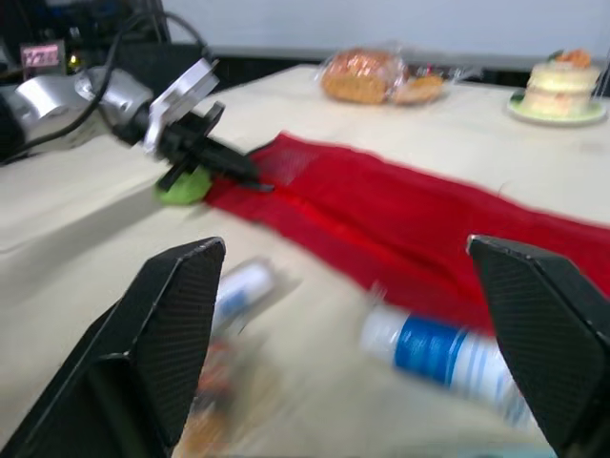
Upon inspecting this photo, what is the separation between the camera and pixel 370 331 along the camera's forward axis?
9.75 inches

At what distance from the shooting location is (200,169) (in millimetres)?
419

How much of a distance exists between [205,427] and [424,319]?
0.15m

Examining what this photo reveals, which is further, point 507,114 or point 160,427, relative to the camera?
point 507,114

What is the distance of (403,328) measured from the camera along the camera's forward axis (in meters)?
0.23

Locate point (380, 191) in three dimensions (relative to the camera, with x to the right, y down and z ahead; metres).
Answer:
(0.081, -0.042, 0.404)

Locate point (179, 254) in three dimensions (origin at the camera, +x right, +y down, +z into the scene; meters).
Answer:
(-0.027, 0.005, 0.080)

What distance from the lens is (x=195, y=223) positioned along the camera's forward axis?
1.352 ft

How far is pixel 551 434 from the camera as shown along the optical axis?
7.0cm

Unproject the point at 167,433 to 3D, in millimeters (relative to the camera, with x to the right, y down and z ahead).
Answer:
(-25, 36, 66)

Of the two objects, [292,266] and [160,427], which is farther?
[292,266]

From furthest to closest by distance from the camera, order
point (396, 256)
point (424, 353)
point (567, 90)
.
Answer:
point (567, 90) > point (396, 256) > point (424, 353)

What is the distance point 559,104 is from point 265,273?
0.52 metres

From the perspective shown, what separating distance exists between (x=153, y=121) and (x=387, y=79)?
42.5 cm

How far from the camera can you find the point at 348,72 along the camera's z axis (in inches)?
25.59

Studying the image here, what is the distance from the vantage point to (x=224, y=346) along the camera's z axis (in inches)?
10.17

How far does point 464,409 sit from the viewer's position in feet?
0.71

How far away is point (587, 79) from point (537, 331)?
610mm

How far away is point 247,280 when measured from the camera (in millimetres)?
289

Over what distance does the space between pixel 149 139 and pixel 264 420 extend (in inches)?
11.11

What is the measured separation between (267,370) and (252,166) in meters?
0.24

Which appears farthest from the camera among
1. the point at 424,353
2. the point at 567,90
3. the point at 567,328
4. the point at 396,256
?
the point at 567,90

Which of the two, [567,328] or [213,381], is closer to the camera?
[567,328]
